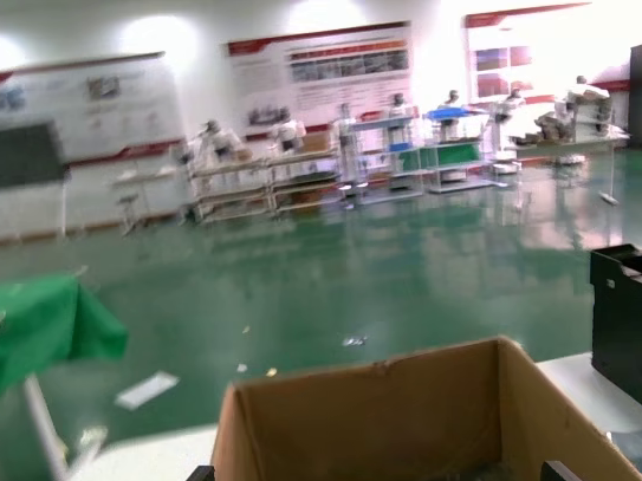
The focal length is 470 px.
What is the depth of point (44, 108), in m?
5.718
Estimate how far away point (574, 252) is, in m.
3.663
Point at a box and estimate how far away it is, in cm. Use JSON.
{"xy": [326, 436], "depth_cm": 41.6}
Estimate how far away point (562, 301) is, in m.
2.852
